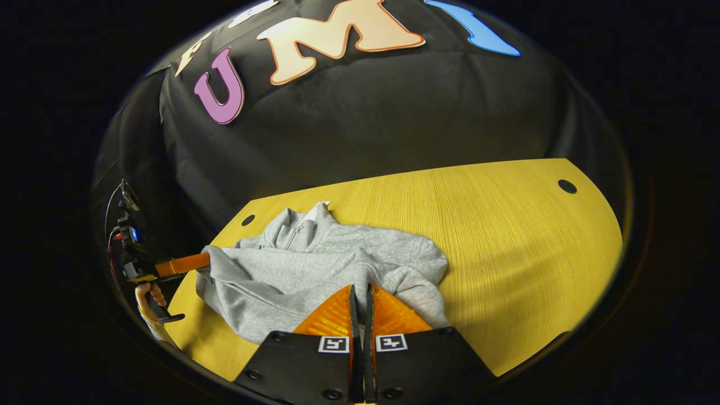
the spot at [365, 201] depth value (centimetres)	42
camera range to the black cloth wall near [365, 124] (centimetres)	39
grey garment position in the image	[337, 264]
